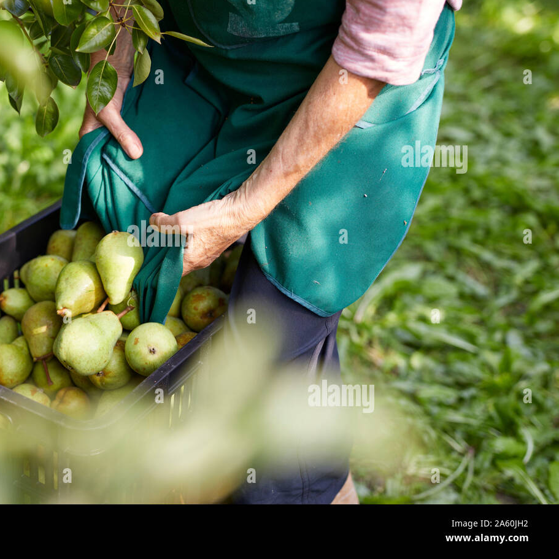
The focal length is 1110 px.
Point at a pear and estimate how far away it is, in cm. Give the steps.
Location: (119, 263)
Edges: (115, 304), (120, 231)
Apparent size = √((120 - 115)² + (304 - 231)²) = 73 px
Physical size ≈ 9.0 cm
Distance = focal length × physical size / apparent size = 1110 × 9.0 / 73 = 136.8 cm
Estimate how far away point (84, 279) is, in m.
1.38
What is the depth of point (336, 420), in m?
1.44
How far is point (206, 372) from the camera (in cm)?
136.5
